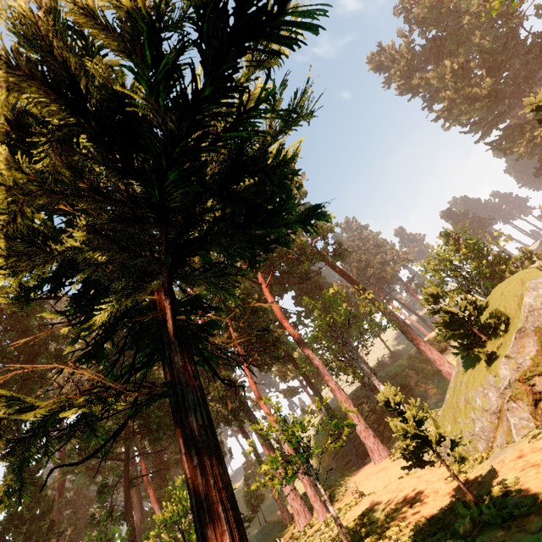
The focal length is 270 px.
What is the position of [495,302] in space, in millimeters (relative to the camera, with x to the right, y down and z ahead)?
(11590, 1637, 13969)

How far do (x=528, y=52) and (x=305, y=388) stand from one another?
241ft

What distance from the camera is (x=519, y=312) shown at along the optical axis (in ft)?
37.5

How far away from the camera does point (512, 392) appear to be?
10344 millimetres

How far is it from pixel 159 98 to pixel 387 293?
241 ft

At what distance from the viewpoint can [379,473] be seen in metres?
17.2

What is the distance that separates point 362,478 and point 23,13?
2509cm

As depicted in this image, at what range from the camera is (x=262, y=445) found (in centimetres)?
2173

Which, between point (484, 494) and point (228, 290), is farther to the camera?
point (484, 494)

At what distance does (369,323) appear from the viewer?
2844 centimetres

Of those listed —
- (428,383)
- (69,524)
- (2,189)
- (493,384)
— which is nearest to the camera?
(2,189)

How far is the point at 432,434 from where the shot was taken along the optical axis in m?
8.26

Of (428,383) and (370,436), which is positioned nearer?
(370,436)

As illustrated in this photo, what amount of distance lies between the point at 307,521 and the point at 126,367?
68.7ft

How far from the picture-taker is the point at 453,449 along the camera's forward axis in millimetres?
8227

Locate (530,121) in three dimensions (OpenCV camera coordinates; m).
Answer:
(50.29, -28.96, 52.50)

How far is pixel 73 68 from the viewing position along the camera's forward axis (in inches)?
57.5

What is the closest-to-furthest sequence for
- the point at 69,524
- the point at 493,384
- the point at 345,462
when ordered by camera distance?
the point at 493,384, the point at 345,462, the point at 69,524

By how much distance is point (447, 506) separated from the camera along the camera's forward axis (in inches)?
353

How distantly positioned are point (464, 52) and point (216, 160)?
8211cm

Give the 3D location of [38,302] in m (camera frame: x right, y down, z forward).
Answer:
(-25.67, 3.51, 29.92)

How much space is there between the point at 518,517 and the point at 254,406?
176 feet
